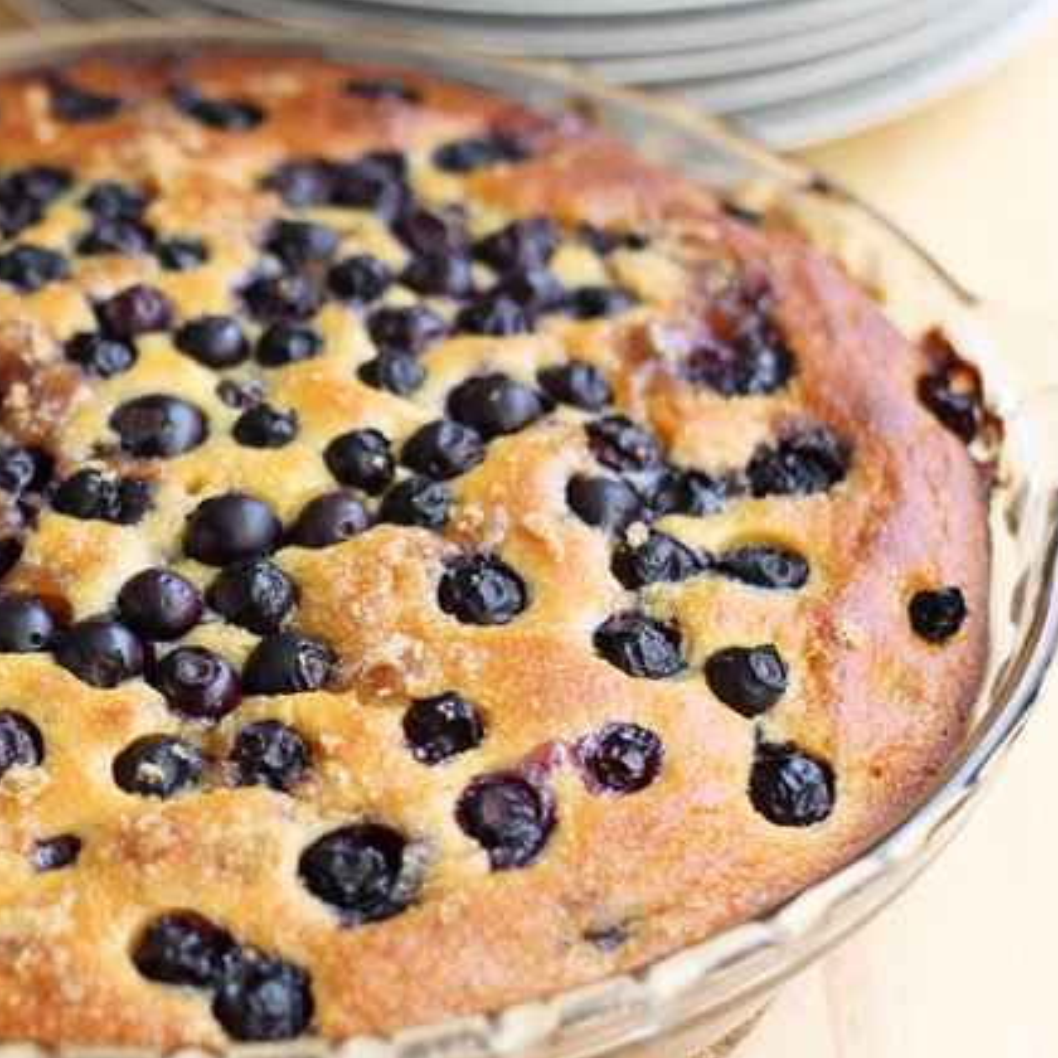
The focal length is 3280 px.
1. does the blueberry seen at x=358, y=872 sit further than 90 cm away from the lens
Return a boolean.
False
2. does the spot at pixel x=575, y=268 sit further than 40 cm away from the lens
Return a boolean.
True
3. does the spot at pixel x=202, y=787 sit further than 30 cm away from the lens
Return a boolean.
True
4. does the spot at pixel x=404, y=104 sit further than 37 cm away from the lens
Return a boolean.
True
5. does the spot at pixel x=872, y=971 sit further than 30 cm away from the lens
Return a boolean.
True
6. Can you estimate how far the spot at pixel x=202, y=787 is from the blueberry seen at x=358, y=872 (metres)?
0.027
